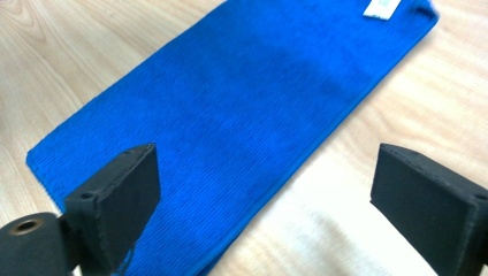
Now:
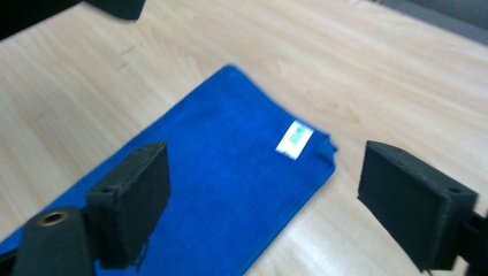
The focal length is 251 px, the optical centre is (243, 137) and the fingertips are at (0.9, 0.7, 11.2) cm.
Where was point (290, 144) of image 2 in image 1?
[380, 6]
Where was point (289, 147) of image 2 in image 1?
[379, 10]
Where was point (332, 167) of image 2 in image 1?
[433, 19]
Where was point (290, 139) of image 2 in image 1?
[379, 3]
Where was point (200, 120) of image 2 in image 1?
out of view
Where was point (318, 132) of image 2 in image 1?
out of view
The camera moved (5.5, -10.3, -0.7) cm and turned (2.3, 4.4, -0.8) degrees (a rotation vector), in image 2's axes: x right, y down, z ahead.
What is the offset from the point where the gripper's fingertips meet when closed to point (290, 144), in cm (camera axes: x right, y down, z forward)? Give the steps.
In image 1: (380, 6)
Lens distortion: small
Without the rotation = (380, 6) rotated by (-2.3, -4.4, 0.8) degrees = (355, 25)
Parallax in y = 25 − 144 = -119 px
Pixels from centre = 25 − 137 = -112 px
Depth = (focal length × move down − pixels from centre × move ahead) ÷ parallax = (251 × (-10.3) − (-112) × (-0.7)) ÷ (-119) = (-2585.3 − 78.4) ÷ (-119) = -2663.7 ÷ (-119) = 22.4 cm
Right of the camera = (x − centre x) × depth ÷ focal length = (290 − 243) × 22.4 ÷ 251 = 4.2 cm
Down from the camera = (y − centre y) × depth ÷ focal length = (144 − 137) × 22.4 ÷ 251 = 0.6 cm
From the fingertips = (right, down, depth) − fingertips = (4.2, 0.6, 22.4) − (0.9, 0.7, 11.2) = (3.3, -0.1, 11.2) cm
If I closed now, would that point be between the fingertips? no
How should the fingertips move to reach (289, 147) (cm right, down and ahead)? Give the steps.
In image 1: (379, 10)
Lens distortion: small
Without the rotation = (379, 10) rotated by (-2.3, -4.4, 0.8) degrees = (354, 28)
Parallax in y = 28 − 147 = -119 px
Pixels from centre = 28 − 137 = -109 px
Depth = (focal length × move down − pixels from centre × move ahead) ÷ parallax = (251 × (-10.3) − (-109) × (-0.7)) ÷ (-119) = (-2585.3 − 76.3) ÷ (-119) = -2661.6 ÷ (-119) = 22.4 cm
Right of the camera = (x − centre x) × depth ÷ focal length = (289 − 243) × 22.4 ÷ 251 = 4.1 cm
Down from the camera = (y − centre y) × depth ÷ focal length = (147 − 137) × 22.4 ÷ 251 = 0.9 cm
From the fingertips = (right, down, depth) − fingertips = (4.1, 0.9, 22.4) − (0.9, 0.7, 11.2) = (3.2, 0.2, 11.2) cm
If I closed now, would that point be between the fingertips? no
